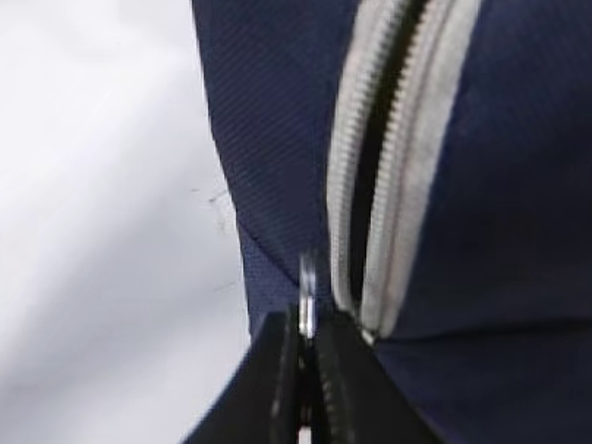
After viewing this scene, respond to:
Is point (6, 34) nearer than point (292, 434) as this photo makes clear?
No

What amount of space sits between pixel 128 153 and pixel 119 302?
113mm

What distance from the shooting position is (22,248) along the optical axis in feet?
1.28

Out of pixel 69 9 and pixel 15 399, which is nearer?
pixel 15 399

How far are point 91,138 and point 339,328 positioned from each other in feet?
1.21

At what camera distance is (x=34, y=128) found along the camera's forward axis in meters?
0.47

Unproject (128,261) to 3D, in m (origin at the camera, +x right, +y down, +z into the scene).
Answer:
(-0.083, 0.020, 0.358)

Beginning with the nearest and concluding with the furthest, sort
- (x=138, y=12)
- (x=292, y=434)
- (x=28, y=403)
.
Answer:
1. (x=292, y=434)
2. (x=28, y=403)
3. (x=138, y=12)

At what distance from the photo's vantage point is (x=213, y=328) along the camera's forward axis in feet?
1.03

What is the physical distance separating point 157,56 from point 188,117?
86 millimetres

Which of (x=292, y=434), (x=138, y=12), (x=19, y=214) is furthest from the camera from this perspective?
(x=138, y=12)

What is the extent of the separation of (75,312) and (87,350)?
2.6cm

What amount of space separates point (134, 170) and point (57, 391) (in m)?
0.14

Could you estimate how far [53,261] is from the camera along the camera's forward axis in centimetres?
37.5

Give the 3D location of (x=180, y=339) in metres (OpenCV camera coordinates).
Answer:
(-0.050, 0.051, 0.315)

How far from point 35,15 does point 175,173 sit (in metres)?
0.29

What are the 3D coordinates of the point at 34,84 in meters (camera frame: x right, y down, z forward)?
(-0.185, -0.098, 0.514)

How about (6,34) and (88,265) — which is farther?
(6,34)

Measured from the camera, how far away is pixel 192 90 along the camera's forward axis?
1.476 ft

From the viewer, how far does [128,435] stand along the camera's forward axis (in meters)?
0.29

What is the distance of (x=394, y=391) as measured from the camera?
9.1 centimetres

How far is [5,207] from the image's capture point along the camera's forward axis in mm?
422

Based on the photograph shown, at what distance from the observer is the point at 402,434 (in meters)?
0.08
